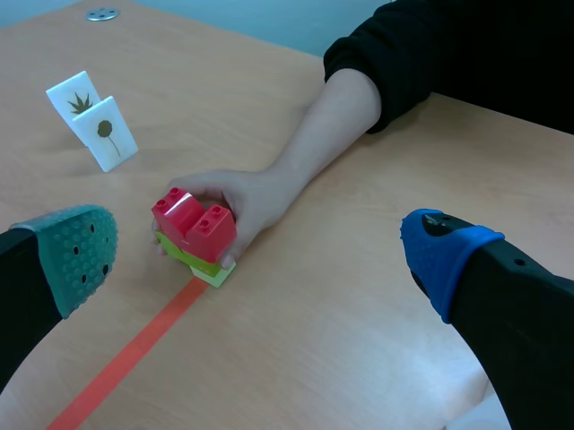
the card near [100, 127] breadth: 2.2 inches
